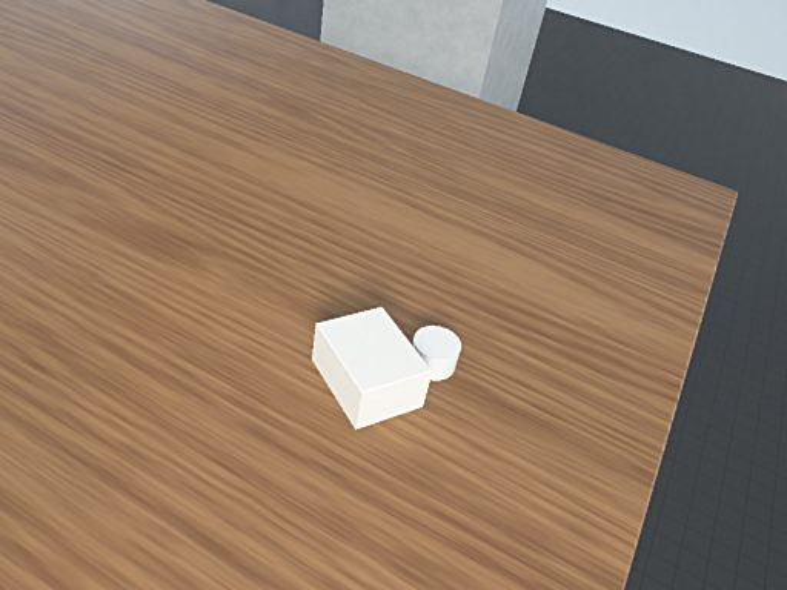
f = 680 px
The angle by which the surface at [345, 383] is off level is 89°.
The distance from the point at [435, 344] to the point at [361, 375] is 3.4 inches.
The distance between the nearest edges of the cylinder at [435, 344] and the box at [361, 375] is 0.6 inches.
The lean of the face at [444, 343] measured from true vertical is 90°.
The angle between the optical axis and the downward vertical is 52°.
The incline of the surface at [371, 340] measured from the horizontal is 0°.
